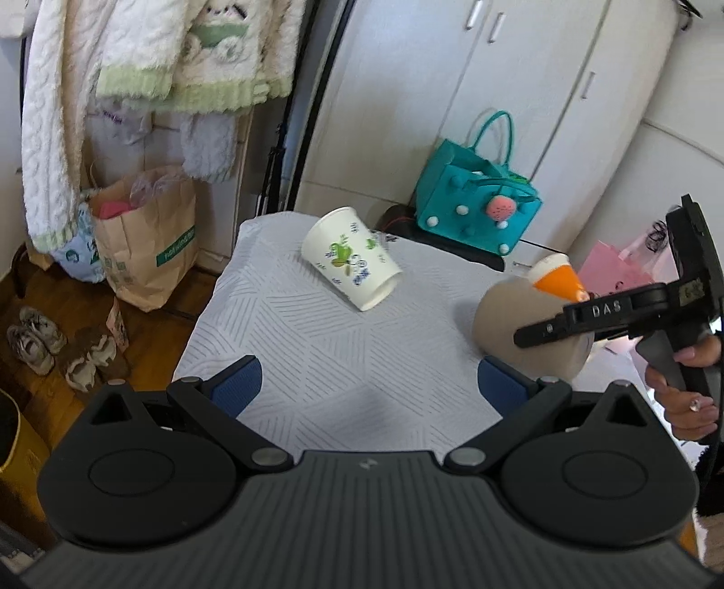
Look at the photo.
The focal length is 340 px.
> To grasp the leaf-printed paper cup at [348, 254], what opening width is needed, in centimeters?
I'd say 5.6 cm.
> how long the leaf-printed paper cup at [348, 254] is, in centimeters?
It comes to about 9.7 cm.
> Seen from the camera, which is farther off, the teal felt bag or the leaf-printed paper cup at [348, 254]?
That's the teal felt bag.
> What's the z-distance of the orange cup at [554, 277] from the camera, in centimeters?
It's 37.6 cm away.
